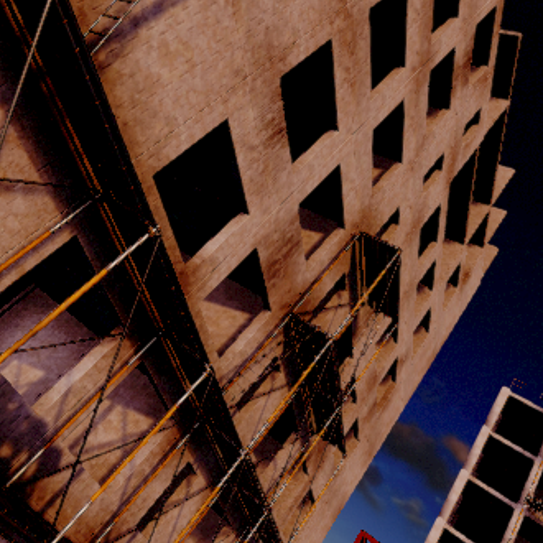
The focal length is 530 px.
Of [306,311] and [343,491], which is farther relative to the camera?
[343,491]

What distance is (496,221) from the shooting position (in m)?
39.0

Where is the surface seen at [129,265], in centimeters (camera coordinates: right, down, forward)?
(-273, -16, 1008)

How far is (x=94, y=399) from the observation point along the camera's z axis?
10.9 metres

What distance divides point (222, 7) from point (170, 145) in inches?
111

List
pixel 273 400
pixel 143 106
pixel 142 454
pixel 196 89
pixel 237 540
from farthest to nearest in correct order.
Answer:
pixel 237 540
pixel 273 400
pixel 142 454
pixel 196 89
pixel 143 106

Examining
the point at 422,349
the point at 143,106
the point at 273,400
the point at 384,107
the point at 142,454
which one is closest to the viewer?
the point at 143,106

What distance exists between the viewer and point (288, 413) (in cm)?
2282

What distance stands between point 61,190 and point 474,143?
2275cm

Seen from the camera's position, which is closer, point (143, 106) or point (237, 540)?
point (143, 106)

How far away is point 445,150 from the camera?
2276 centimetres

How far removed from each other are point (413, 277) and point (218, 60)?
18.8 meters

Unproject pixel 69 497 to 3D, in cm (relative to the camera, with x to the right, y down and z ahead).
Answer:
(-434, 473, 1209)

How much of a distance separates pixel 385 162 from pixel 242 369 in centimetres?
1002

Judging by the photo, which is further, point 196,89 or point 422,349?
point 422,349

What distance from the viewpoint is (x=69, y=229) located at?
8.88 meters

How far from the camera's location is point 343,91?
1403cm

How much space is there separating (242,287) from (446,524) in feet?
105

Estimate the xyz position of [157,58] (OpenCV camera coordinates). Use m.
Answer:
(-2.00, -3.74, 8.68)

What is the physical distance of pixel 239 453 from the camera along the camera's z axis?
45.3 feet

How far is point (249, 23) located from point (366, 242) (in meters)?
10.1

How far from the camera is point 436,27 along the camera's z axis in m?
19.5

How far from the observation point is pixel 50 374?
53.1 ft
